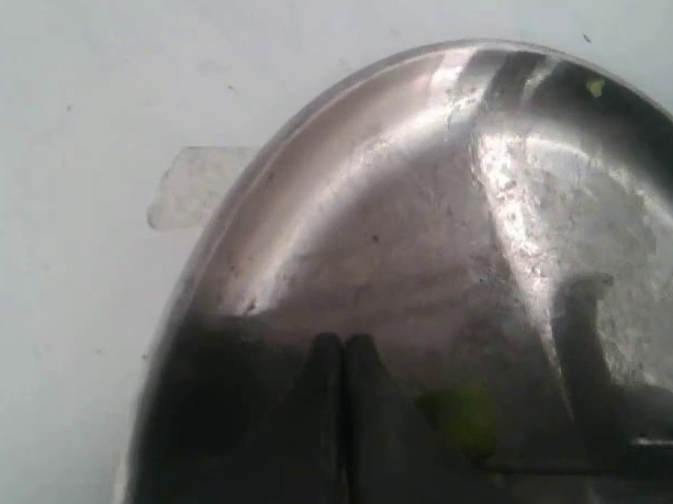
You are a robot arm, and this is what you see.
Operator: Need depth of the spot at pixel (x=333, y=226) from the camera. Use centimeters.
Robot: 14.5cm
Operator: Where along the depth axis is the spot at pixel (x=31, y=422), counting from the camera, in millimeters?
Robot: 109mm
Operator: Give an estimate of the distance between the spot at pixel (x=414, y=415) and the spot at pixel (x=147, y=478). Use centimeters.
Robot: 6.1cm
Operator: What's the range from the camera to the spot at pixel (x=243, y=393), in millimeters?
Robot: 125mm
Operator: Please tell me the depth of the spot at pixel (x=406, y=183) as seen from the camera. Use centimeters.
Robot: 15.8cm
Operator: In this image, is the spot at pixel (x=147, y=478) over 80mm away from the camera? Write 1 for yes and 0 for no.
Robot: 1
